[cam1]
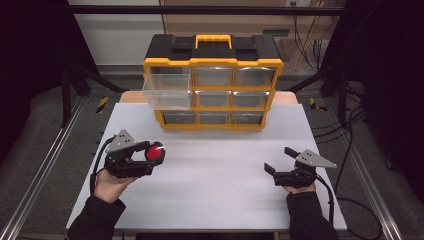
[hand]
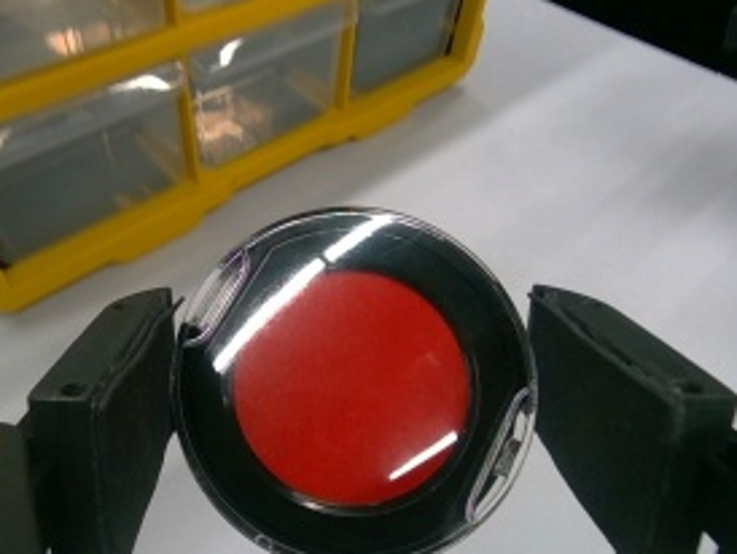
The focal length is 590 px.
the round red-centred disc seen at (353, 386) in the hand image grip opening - 34 mm
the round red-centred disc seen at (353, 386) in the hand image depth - 84 mm
